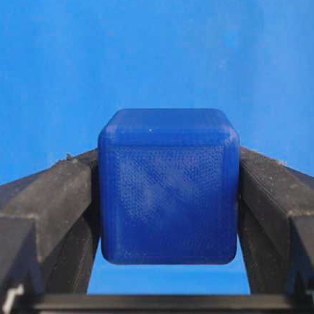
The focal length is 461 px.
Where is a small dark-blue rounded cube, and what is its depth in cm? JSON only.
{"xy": [168, 187], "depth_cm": 12.8}
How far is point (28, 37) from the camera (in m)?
0.344
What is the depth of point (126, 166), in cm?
12.7
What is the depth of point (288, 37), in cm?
34.2
